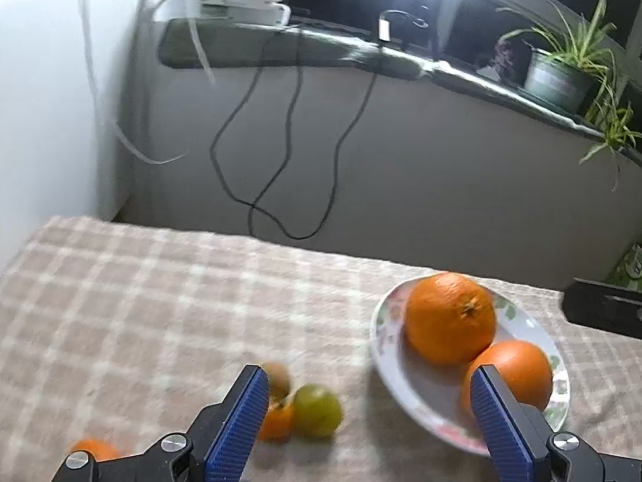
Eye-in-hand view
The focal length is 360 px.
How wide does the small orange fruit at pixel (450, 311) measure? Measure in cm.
7.0cm, roughly.
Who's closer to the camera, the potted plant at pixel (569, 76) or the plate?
The plate is closer to the camera.
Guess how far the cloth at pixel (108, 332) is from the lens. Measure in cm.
That's 22.1cm.
